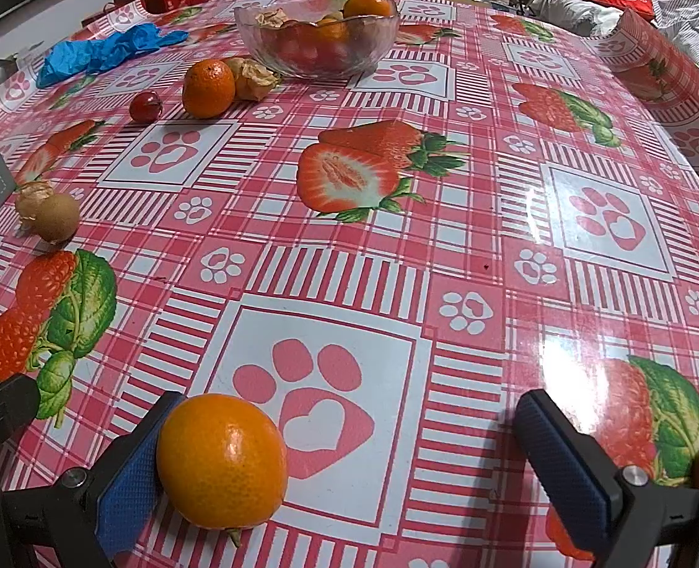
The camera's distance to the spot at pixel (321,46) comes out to 21.7 cm.
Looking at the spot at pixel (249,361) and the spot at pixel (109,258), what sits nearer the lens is the spot at pixel (249,361).
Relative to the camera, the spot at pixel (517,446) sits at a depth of 10.3 cm.
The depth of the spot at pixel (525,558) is 8.2 cm.
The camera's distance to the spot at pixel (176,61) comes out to 30.6 cm.
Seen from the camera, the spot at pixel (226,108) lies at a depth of 21.6 cm.
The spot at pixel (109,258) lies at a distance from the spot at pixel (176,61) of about 26.9 cm.
